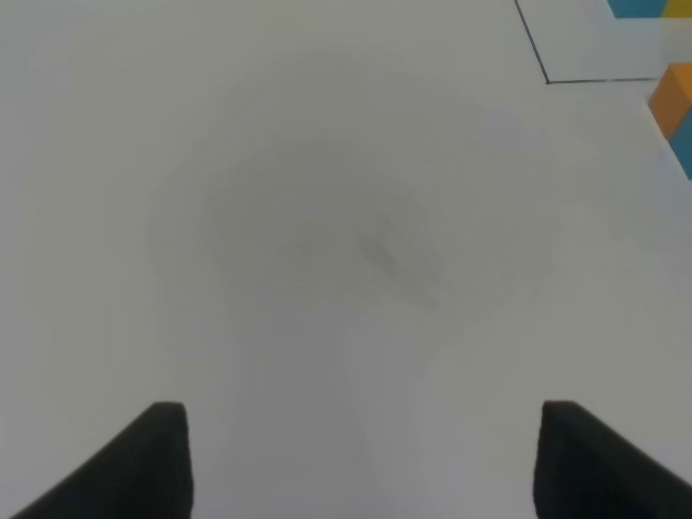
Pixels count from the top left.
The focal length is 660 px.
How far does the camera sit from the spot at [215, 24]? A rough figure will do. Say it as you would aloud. five hundred sixty millimetres
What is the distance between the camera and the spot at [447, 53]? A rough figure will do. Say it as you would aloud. five hundred forty-five millimetres
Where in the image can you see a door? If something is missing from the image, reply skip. skip
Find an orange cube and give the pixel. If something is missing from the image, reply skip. [673, 94]
